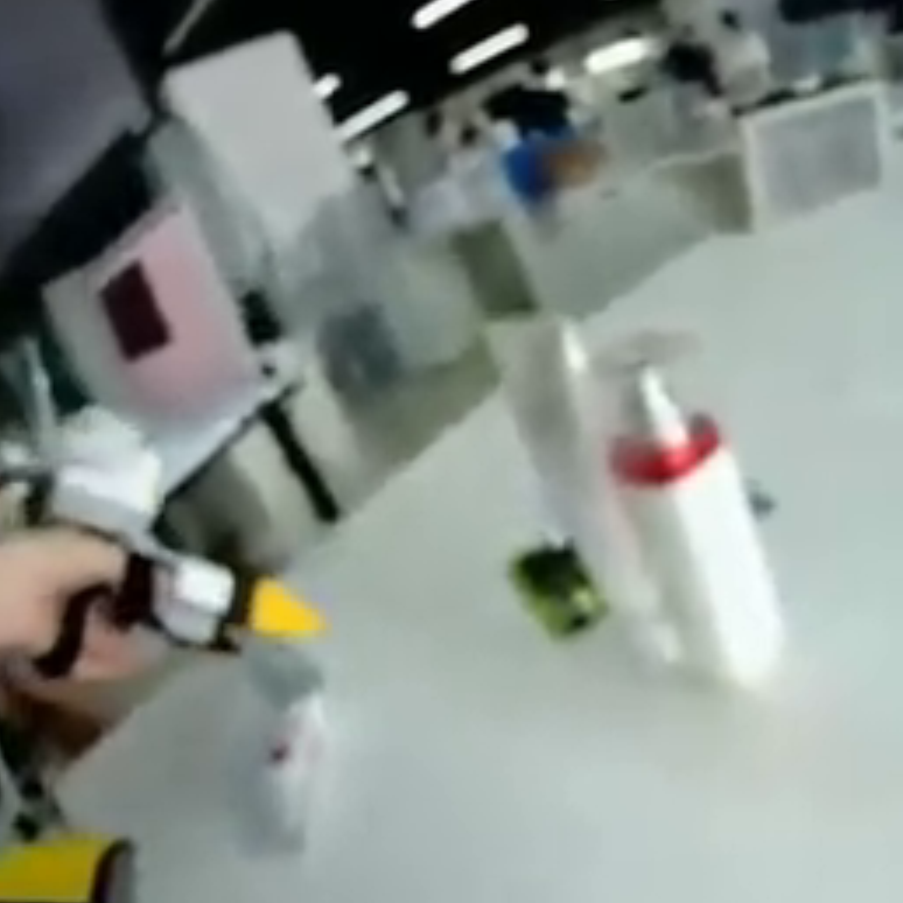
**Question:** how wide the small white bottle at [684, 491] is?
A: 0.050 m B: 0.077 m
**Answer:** A

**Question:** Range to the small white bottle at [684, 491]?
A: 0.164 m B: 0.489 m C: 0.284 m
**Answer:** C

